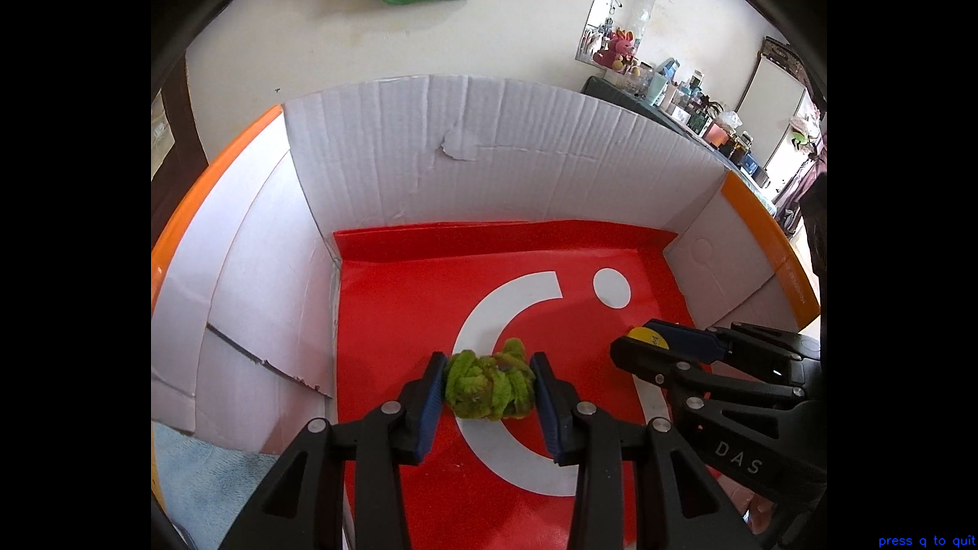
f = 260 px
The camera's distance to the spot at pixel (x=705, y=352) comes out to ten centimetres.
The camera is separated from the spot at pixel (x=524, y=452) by ten centimetres.
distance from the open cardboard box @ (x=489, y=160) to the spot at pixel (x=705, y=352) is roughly fifteen centimetres
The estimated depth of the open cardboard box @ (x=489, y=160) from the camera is eleven centimetres.
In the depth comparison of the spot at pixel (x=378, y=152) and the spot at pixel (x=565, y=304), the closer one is the spot at pixel (x=378, y=152).
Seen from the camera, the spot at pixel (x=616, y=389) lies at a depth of thirteen centimetres.
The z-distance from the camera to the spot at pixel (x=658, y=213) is fifteen centimetres.
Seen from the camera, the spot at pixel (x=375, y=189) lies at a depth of eleven centimetres.
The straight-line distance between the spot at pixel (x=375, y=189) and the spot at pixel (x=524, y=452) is fourteen centimetres.
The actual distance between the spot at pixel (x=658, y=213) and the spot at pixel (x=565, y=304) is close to ten centimetres.
